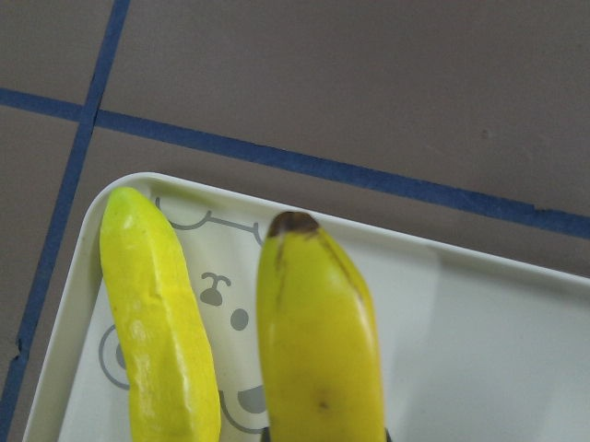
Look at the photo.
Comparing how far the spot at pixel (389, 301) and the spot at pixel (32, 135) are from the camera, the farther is the spot at pixel (32, 135).
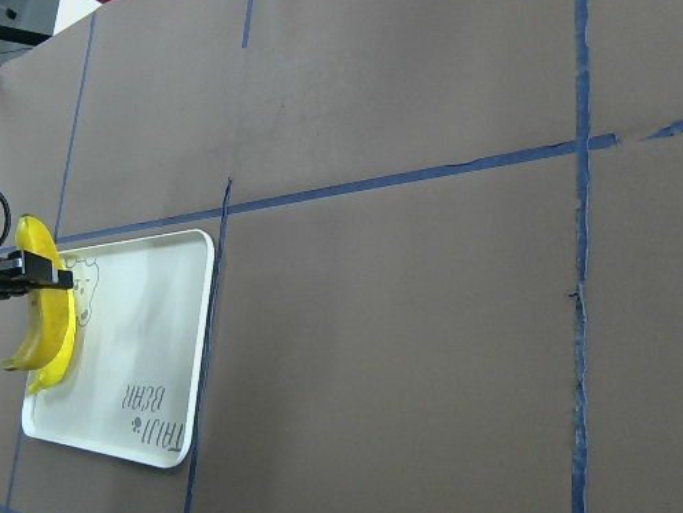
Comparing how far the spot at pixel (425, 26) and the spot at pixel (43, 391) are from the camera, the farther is the spot at pixel (43, 391).
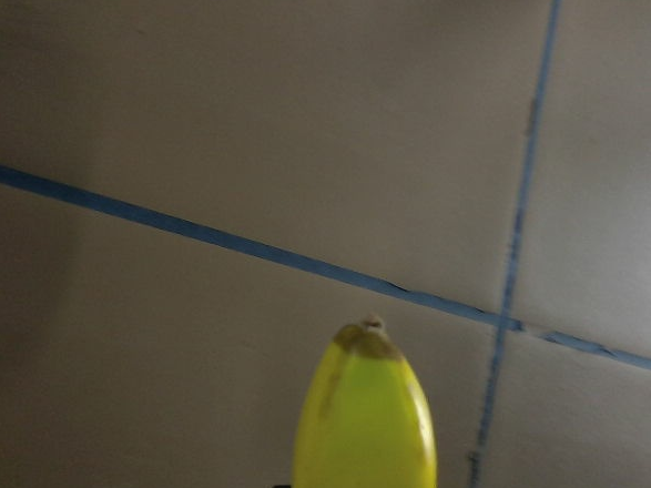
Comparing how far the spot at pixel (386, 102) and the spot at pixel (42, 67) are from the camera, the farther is the spot at pixel (386, 102).
